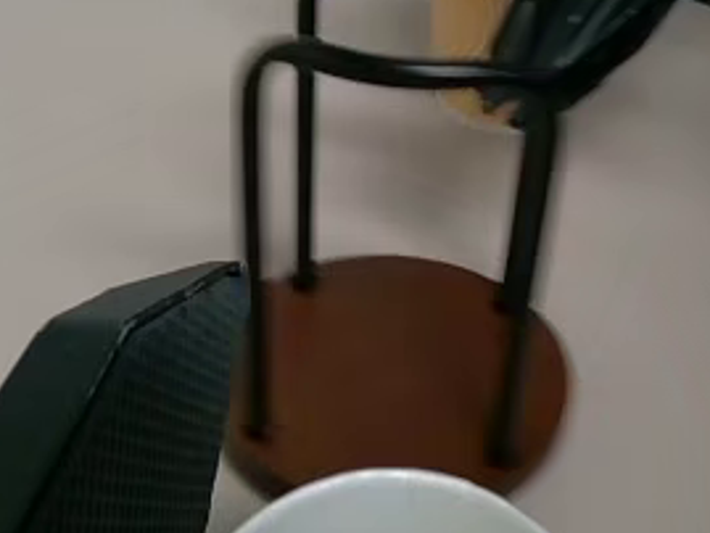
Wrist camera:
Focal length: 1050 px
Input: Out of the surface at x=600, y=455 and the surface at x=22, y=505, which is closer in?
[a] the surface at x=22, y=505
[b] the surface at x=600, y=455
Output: a
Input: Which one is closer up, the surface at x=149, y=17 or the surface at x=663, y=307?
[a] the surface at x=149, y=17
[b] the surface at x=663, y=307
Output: b
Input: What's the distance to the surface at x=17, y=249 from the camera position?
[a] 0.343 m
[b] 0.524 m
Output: a
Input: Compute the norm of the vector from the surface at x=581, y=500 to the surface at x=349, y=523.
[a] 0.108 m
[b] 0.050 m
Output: a
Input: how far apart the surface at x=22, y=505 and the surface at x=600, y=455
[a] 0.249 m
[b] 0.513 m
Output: a
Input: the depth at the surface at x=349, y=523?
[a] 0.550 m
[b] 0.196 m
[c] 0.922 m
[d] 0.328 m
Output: b
